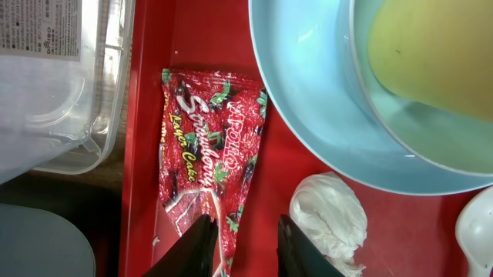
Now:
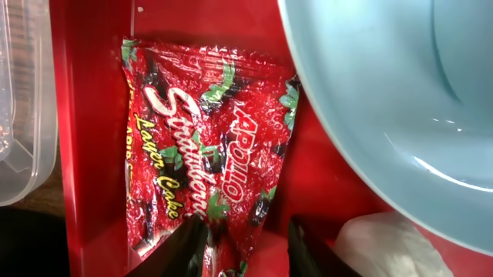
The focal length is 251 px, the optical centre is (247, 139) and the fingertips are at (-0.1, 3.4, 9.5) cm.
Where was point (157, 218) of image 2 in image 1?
[181, 182]
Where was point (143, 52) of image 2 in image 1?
[176, 75]
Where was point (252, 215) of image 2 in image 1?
[243, 174]
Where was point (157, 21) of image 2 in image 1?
[184, 58]
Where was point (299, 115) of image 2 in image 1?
[268, 112]
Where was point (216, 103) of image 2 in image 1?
[219, 104]
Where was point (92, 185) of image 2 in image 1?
[140, 159]
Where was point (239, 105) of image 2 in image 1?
[233, 105]
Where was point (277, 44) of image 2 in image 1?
[254, 69]
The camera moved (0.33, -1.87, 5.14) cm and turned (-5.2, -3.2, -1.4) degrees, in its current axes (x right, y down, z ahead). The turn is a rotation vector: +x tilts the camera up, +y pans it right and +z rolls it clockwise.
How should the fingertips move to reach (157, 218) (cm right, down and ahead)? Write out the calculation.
In image 1: (181, 182)
Lens distortion: small
Corrected for the turn = (181, 182) rotated by (5.2, 3.2, 1.4) degrees = (196, 157)
Disparity in y = 157 − 218 = -61 px
Pixels from centre = 157 − 139 = 18 px
Depth = (focal length × move down − pixels from centre × move ahead) / disparity = (251 × (-1.87) − 18 × 5.14) / (-61) = (-469.37 − 92.52) / (-61) = -561.89 / (-61) = 9.2 cm
Right of the camera = (x − centre x) × depth / focal length = (157 − 247) × 9.2 / 251 = -3.3 cm
Down from the camera = (y − centre y) × depth / focal length = (218 − 139) × 9.2 / 251 = 2.9 cm
From the fingertips = (right, down, depth) − fingertips = (-3.3, 2.9, 9.2) − (-0.1, 3.4, 9.5) = (-3.2, -0.5, -0.3) cm
Would the fingertips close on that exact spot? maybe
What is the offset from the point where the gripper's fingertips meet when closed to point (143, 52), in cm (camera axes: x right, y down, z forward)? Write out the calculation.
In image 1: (176, 75)
Lens distortion: small
Corrected for the turn = (176, 75) rotated by (5.2, 3.2, 1.4) degrees = (191, 50)
Disparity in x = 191 − 143 = 48 px
Pixels from centre = 191 − 247 = -56 px
Depth = (focal length × move right − pixels from centre × move ahead) / disparity = (251 × 0.33 − (-56) × 5.14) / 48 = (82.83 − (-287.84)) / 48 = 370.67 / 48 = 7.7 cm
Right of the camera = (x − centre x) × depth / focal length = (143 − 247) × 7.7 / 251 = -3.2 cm
Down from the camera = (y − centre y) × depth / focal length = (52 − 139) × 7.7 / 251 = -2.7 cm
From the fingertips = (right, down, depth) − fingertips = (-3.2, -2.7, 7.7) − (-0.1, 3.4, 9.5) = (-3.1, -6.1, -1.8) cm
Would the fingertips close on that exact spot? no
